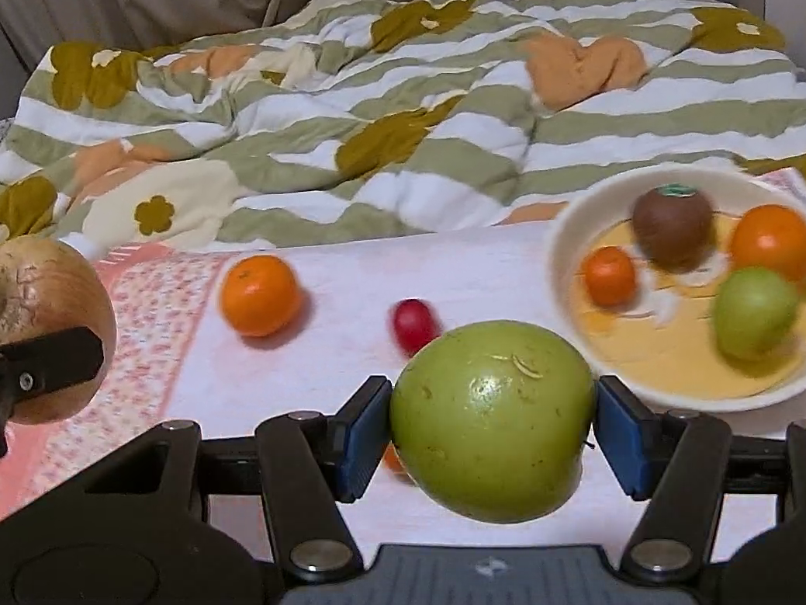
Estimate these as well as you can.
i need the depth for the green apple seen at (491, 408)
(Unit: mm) That's 114 mm.
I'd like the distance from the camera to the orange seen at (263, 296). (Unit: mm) 355 mm.
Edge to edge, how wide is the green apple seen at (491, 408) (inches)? It's about 1.7 in across.
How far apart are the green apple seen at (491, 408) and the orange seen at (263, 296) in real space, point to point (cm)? About 28.2 cm, straight-line.
